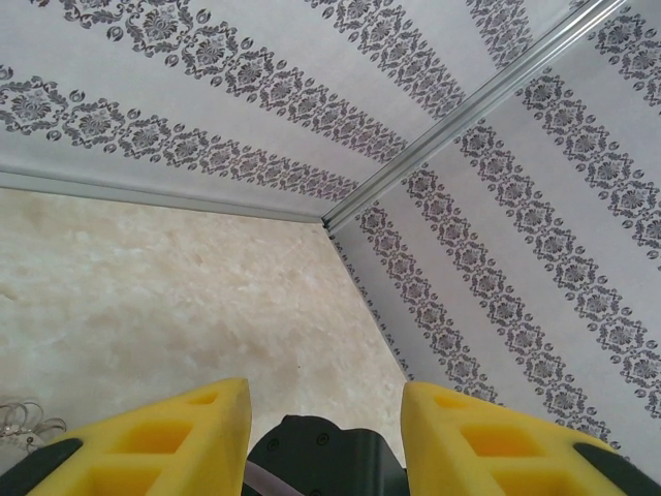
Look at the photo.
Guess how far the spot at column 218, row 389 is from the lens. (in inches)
Around 3.3 in
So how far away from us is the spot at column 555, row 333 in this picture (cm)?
Around 71.4 cm
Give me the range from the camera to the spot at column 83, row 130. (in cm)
Around 42.8 cm
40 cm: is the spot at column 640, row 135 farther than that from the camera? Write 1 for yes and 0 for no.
1
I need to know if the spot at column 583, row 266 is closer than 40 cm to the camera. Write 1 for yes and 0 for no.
0
